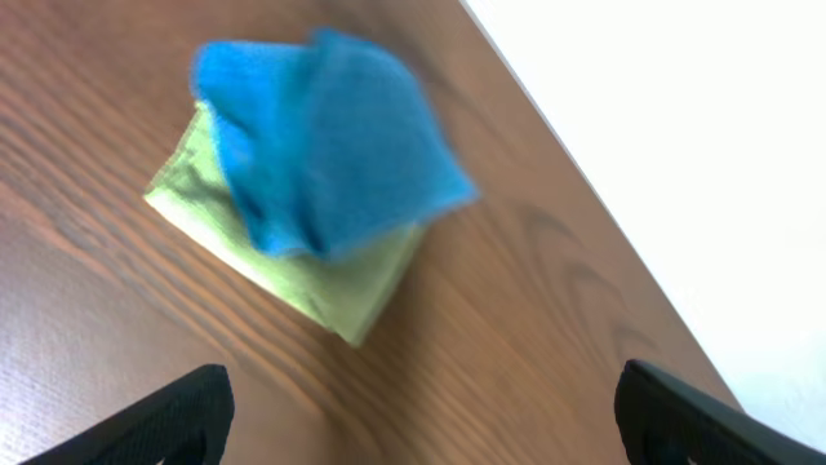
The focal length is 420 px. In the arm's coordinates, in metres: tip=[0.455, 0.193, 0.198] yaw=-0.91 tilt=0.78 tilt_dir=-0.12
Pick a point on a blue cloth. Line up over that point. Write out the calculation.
Blue cloth: pixel (342, 172)
Going straight down, the gripper lands at: (228, 301)
Offset right in the picture ≈ 0.063 m
Offset up in the picture ≈ 0.086 m
Picture right, in the arm's axes = (cos(yaw), sin(yaw)) = (cos(-0.91), sin(-0.91)) = (0.614, -0.790)
Picture up, in the arm's axes = (-sin(yaw), cos(yaw)) = (0.790, 0.614)
Move = offset right · picture right + offset up · picture up = 0.063 · (0.614, -0.790) + 0.086 · (0.790, 0.614) = (0.107, 0.003) m
New position = tip + move = (0.455, 0.193) + (0.107, 0.003) = (0.562, 0.196) m
Length of the move = √(0.107² + 0.003²) = 0.107 m
Lined up already (within 0.02 m)? 0.107 ≥ 0.02, so no
